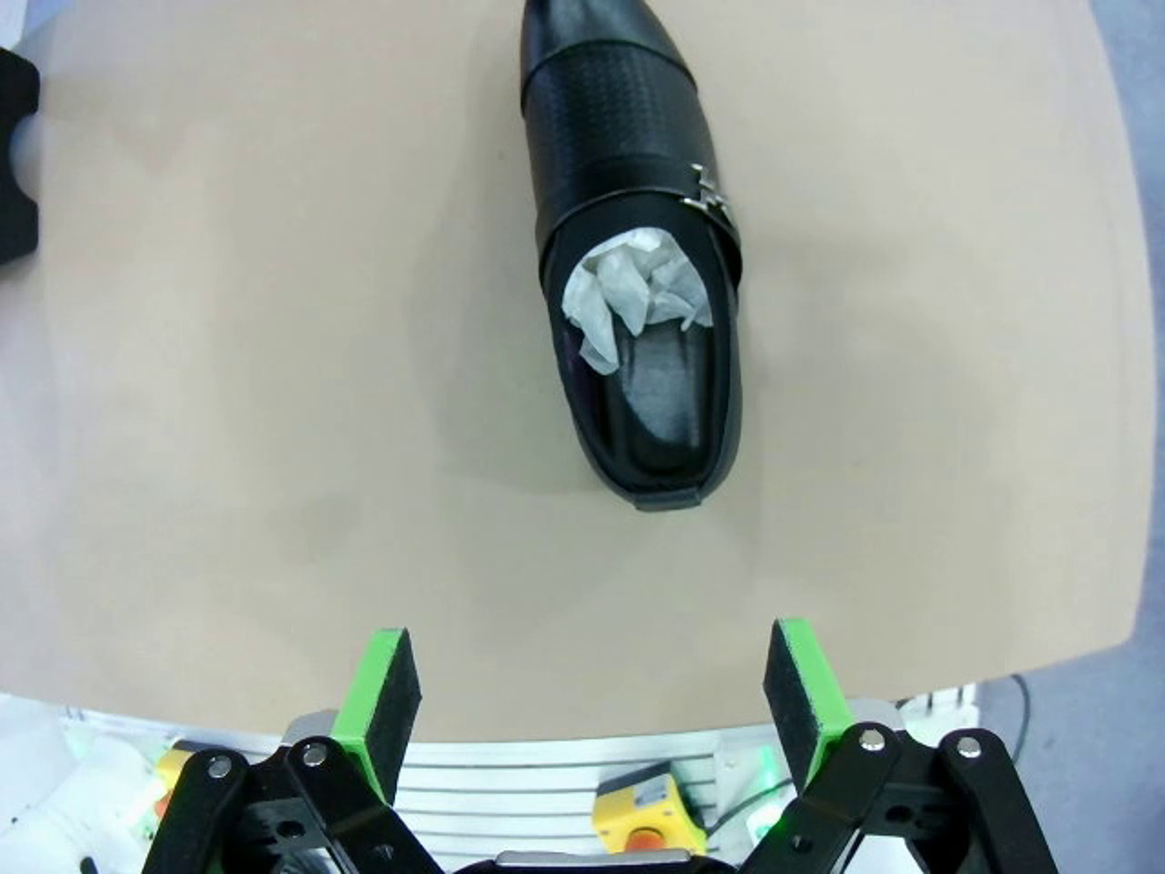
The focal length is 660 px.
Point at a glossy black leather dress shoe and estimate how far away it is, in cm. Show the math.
Location: (616, 128)
Edge pixels: (540, 261), (737, 239)
Size in the image = √((737 − 540)² + (261 − 239)²) = 198 px
Actual size ≈ 7.8 cm
Depth = focal length × actual size / size in the image = 660 × 7.8 / 198 = 26.0 cm
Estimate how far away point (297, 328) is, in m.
0.352
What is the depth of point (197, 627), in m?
0.404
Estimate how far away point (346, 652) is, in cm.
39.1
